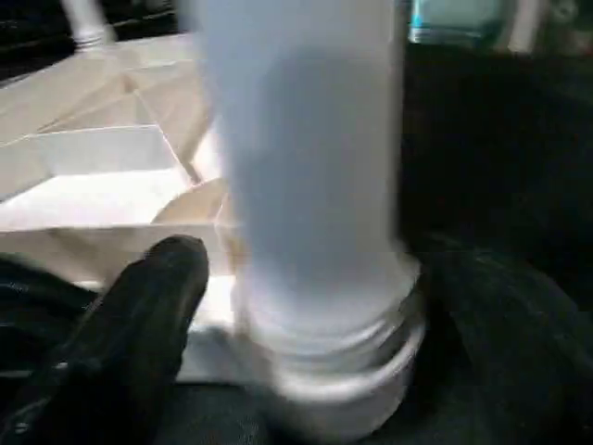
Input: Estimate the distance between the camera and the surface at (452, 34).
Output: 1.43m
